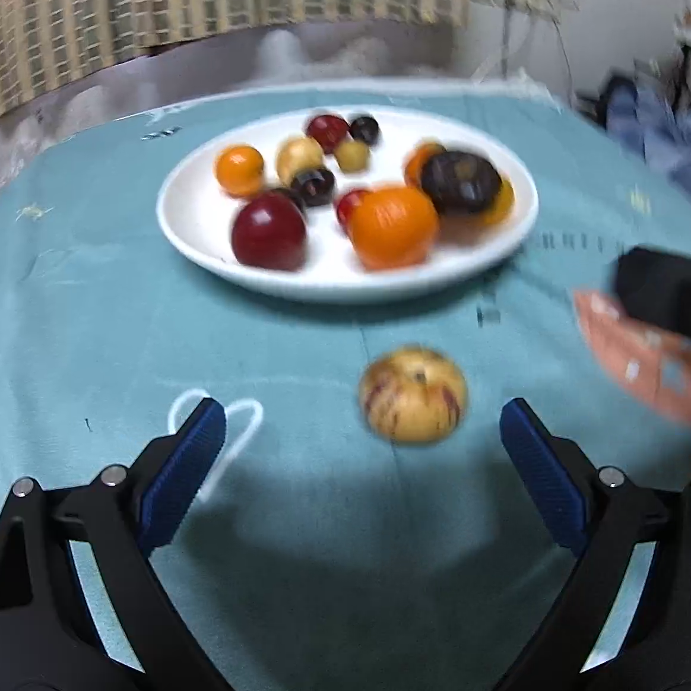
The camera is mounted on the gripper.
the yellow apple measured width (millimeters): 40
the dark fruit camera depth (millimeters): 174
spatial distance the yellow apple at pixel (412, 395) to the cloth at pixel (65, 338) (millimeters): 194
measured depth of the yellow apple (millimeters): 121
